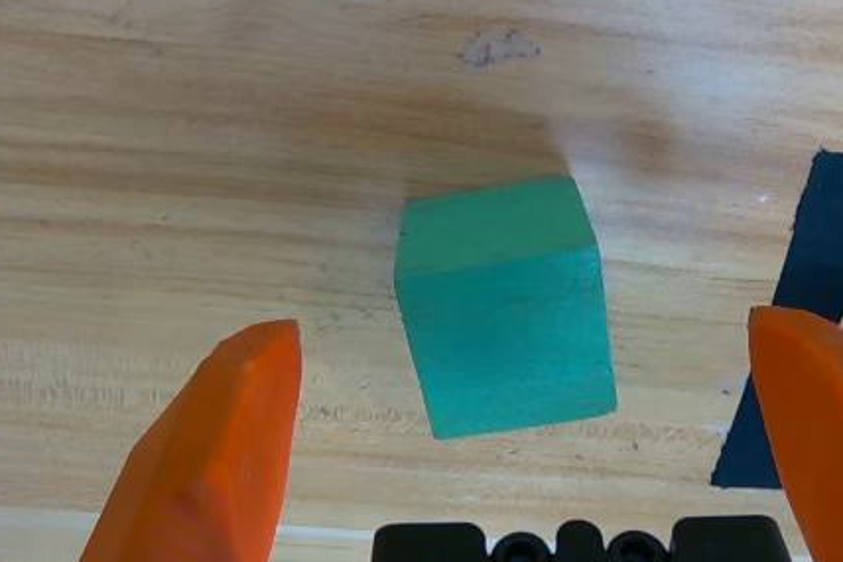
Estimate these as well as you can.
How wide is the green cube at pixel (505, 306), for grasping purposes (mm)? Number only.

39

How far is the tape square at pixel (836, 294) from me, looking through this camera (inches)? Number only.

7.8

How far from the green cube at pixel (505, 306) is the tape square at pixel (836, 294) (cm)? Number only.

9.9

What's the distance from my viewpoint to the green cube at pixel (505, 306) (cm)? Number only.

15.2

